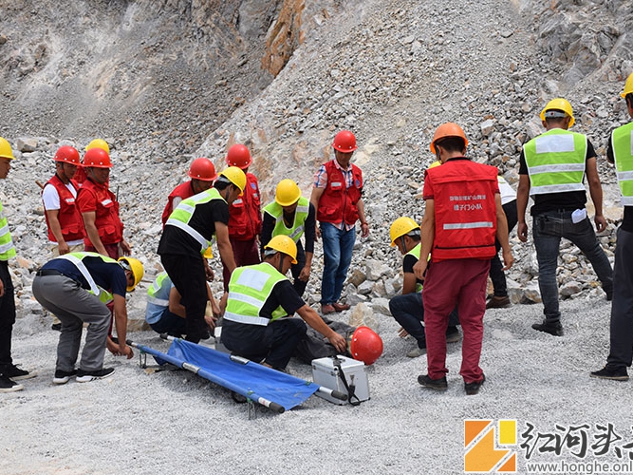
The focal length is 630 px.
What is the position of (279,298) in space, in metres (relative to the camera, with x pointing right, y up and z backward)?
(-0.27, -0.45, -4.62)

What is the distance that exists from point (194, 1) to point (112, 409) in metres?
18.7

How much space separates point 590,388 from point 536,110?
6.04m

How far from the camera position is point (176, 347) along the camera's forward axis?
530cm

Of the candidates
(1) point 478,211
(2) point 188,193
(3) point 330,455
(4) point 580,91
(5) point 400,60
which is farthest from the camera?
(5) point 400,60

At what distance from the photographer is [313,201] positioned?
6.53m

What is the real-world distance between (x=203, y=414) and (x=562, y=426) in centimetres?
224

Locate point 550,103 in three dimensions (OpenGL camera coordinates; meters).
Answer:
(1.94, 1.11, -5.23)

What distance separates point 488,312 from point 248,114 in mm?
8598

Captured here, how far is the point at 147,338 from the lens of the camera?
6485 mm

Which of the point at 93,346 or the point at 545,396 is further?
the point at 93,346

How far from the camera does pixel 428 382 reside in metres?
4.33

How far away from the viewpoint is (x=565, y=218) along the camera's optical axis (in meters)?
5.02

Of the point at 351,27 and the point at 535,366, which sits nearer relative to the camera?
the point at 535,366

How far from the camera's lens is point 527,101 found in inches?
373

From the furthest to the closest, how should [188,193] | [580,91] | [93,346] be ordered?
[580,91], [188,193], [93,346]

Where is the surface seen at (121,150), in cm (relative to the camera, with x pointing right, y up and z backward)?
(-524, 233, -1672)

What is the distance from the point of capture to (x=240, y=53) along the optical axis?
19.2m

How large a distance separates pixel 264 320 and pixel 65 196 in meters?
2.70

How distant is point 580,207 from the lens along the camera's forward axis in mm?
5040

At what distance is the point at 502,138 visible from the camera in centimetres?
899

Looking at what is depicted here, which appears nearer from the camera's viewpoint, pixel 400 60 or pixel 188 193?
pixel 188 193

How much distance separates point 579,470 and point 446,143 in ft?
6.96
